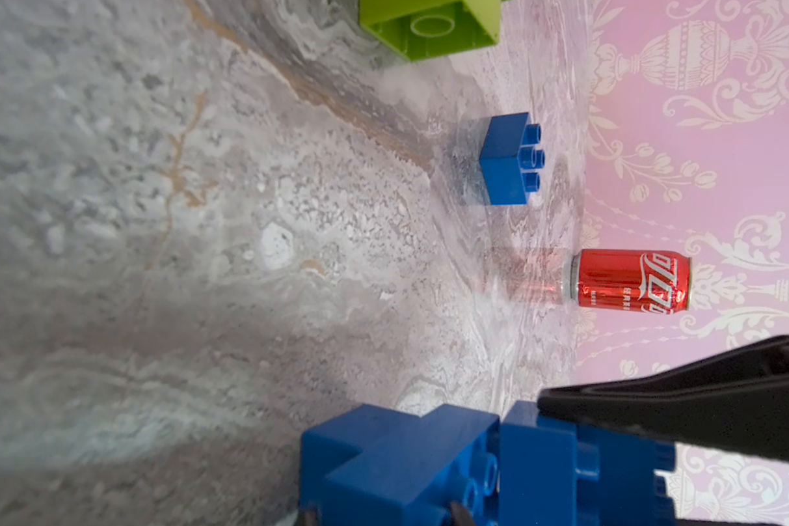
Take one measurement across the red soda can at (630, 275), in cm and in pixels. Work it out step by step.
Physical size: about 6.3 cm
Endpoints: (630, 310), (631, 250)
Apparent size = sqrt((631 - 630)^2 + (310 - 250)^2) = 60 px
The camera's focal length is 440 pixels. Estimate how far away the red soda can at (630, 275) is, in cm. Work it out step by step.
Distance = focal length * physical size / apparent size = 440 * 6.3 / 60 = 46.2 cm
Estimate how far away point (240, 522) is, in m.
0.097
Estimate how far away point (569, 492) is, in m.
0.112
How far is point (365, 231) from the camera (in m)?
0.135
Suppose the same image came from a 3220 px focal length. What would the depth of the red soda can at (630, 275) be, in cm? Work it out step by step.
Distance = focal length * physical size / apparent size = 3220 * 6.3 / 60 = 338.1 cm
